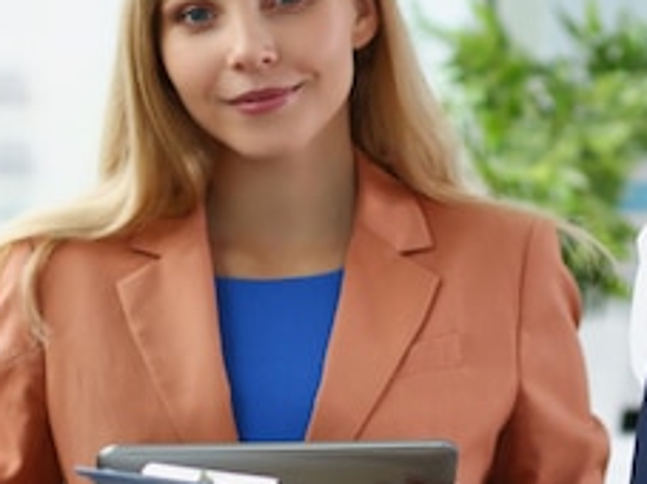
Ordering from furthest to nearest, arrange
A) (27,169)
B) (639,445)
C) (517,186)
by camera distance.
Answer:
(517,186) > (27,169) > (639,445)

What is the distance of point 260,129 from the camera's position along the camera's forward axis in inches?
97.0

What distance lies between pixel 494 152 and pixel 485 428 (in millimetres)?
3033

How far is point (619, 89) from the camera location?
215 inches

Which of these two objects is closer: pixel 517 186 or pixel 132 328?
pixel 132 328

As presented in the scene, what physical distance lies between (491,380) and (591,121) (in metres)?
3.08

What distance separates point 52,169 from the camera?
12.7 ft

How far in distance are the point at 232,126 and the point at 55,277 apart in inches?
10.8

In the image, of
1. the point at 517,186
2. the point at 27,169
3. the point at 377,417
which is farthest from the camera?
the point at 517,186

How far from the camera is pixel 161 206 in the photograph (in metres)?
2.54

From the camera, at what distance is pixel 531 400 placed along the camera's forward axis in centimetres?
250

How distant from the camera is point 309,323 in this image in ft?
8.18

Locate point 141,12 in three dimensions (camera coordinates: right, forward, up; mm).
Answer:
(-211, 2526, 265)

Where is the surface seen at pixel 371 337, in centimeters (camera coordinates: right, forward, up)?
(5, 245, -11)

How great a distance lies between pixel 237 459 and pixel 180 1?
24.1 inches

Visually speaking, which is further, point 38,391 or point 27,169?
point 27,169

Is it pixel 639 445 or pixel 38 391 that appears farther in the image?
pixel 38 391

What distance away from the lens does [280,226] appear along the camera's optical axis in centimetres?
257

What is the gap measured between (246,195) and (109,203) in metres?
0.16

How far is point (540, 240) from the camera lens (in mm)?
2579

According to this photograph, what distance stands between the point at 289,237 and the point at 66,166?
144cm

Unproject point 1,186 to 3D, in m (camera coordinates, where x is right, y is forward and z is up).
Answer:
(-0.55, 3.72, 0.09)

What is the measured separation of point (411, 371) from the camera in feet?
8.06
